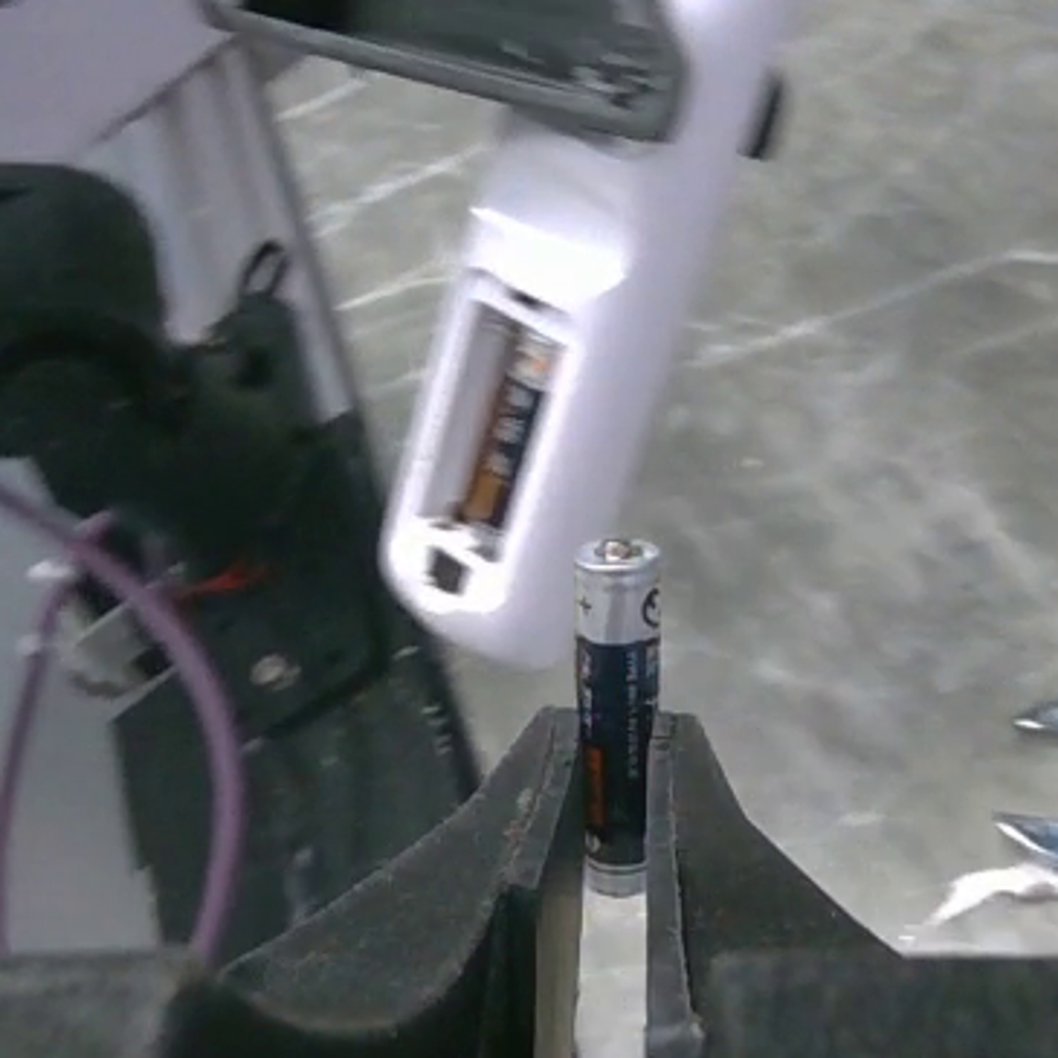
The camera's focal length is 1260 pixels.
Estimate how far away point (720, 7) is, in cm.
19.4
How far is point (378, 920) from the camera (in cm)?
8.5
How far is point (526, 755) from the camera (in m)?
0.126
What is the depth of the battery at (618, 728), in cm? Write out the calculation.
Actual size ≈ 4.1 cm
Edges: (618, 540), (618, 894)
Apparent size = 894 - 540 = 354 px
Distance from the camera = focal length · actual size / apparent size = 1260 · 4.1 / 354 = 14.6 cm
